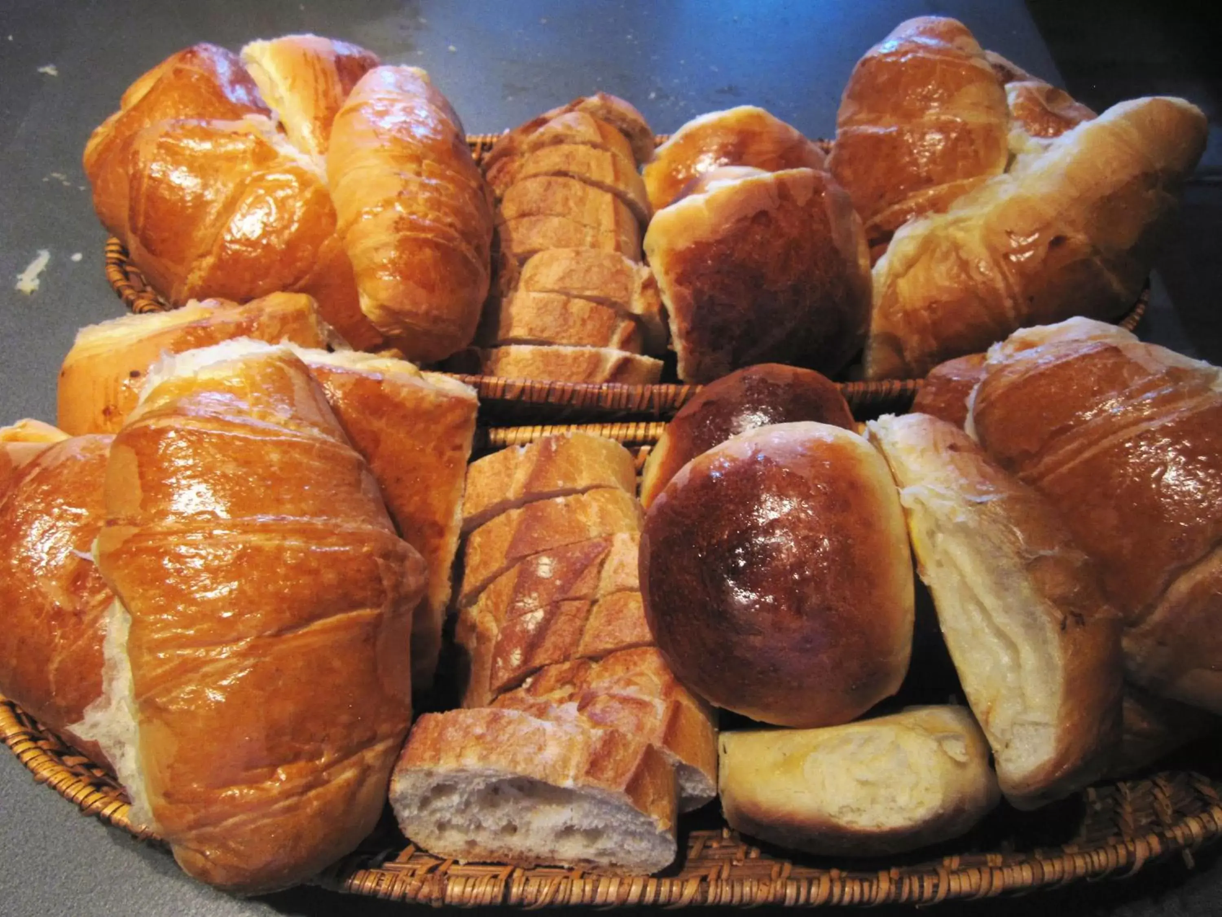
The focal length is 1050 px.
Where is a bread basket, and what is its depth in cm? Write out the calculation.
Location: (560, 391)
Edges: (120, 296), (1132, 325)
Size in the image = √((1132 - 120)² + (325 - 296)²) = 1012 px
True size ≈ 36.5 cm
Distance from the camera = focal length × true size / size in the image = 1050 × 36.5 / 1012 = 37.9 cm
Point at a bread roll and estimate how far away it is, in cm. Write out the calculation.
Location: (253, 622)
Edges: (224, 344), (273, 887)
Size in the image = √((273 - 224)² + (887 - 344)²) = 545 px
True size ≈ 13.8 cm
Distance from the camera = focal length × true size / size in the image = 1050 × 13.8 / 545 = 26.6 cm
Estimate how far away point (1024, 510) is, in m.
0.273
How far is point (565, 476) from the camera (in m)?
0.337
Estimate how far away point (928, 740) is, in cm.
28.2
